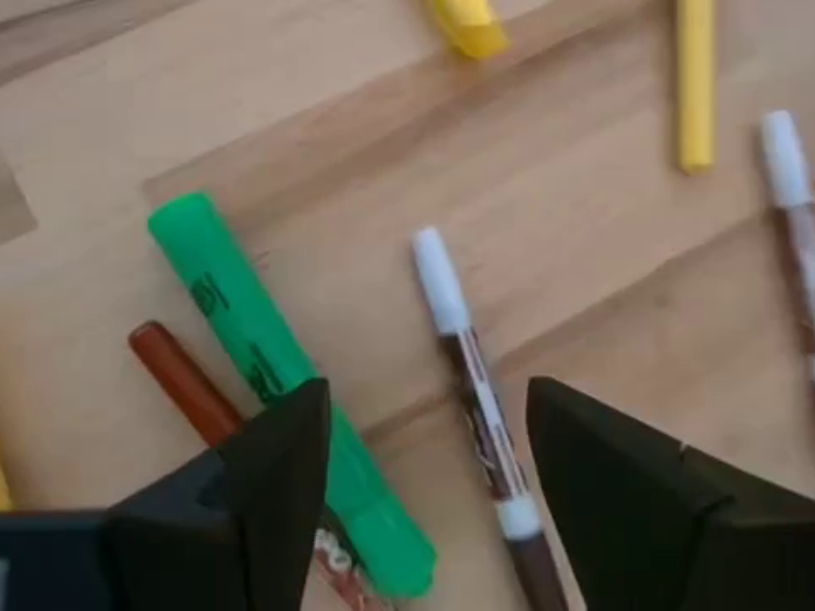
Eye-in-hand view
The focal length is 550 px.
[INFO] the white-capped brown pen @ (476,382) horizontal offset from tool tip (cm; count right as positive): 1.6
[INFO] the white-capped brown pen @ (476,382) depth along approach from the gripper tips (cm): 4.4
